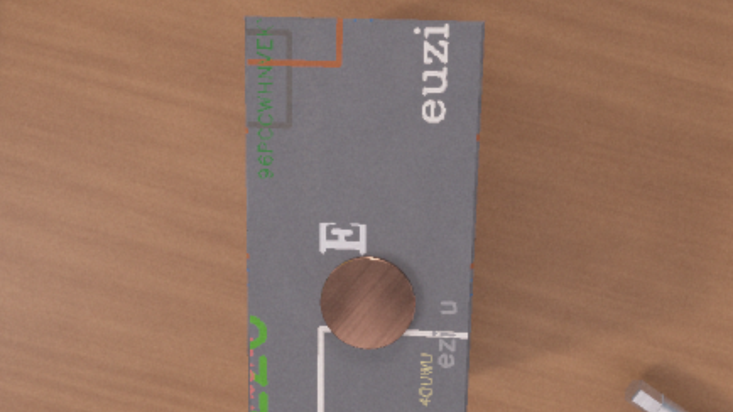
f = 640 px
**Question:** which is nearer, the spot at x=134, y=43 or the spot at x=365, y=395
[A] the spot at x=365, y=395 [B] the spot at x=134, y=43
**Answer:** A

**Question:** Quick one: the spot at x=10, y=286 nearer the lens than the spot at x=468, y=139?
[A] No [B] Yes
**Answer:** A

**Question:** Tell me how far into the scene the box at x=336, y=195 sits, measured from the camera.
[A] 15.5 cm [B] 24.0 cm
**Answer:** A

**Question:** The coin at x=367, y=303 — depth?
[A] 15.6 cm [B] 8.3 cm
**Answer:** A

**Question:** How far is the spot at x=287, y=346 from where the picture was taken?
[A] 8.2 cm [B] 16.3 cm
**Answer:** B

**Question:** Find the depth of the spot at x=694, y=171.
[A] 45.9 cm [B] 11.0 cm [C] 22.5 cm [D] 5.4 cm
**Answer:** C

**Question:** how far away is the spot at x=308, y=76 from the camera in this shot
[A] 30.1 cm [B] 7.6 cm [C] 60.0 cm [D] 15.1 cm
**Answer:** D

